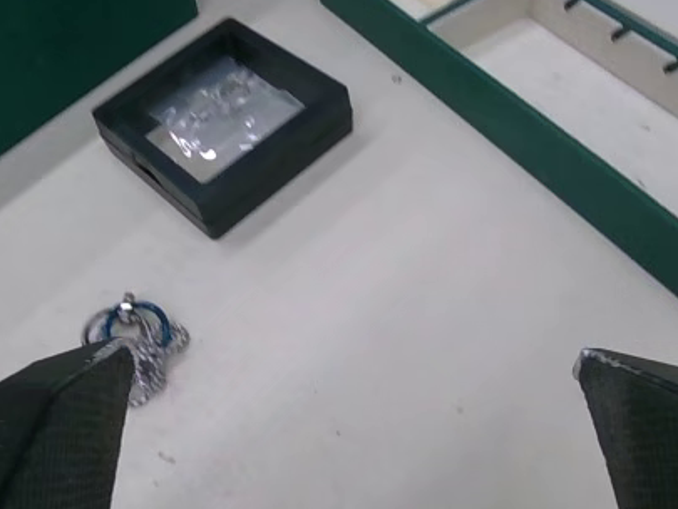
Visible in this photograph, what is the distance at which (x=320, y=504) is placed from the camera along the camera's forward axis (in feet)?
0.528

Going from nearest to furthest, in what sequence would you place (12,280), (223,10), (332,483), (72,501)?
1. (72,501)
2. (332,483)
3. (12,280)
4. (223,10)

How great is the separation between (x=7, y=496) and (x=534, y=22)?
0.815 feet

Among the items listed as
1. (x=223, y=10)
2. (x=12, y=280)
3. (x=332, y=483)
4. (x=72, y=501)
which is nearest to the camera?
(x=72, y=501)

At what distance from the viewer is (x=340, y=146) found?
0.766ft

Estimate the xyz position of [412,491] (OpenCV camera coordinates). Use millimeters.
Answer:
(18, 59, 159)

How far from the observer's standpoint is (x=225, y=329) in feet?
0.638

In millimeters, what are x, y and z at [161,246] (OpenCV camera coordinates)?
(-59, -2, 217)

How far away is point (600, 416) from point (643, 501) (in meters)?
0.016

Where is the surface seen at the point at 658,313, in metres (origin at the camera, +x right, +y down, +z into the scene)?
(0.088, 0.017, 0.183)

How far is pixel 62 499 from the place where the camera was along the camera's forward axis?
69 millimetres

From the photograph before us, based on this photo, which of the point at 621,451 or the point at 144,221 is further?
the point at 144,221

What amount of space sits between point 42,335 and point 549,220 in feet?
0.531

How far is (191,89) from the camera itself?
249 millimetres

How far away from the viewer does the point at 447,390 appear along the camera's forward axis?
17.4 centimetres

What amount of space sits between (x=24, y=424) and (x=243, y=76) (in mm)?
206

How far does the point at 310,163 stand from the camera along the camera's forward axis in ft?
0.749

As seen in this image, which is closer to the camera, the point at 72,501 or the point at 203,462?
the point at 72,501

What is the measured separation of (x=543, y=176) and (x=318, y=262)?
2.99 inches

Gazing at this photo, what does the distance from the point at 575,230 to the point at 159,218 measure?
134 mm

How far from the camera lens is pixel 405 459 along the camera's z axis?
0.164 metres

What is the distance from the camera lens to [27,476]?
61mm

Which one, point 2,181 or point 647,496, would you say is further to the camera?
point 2,181
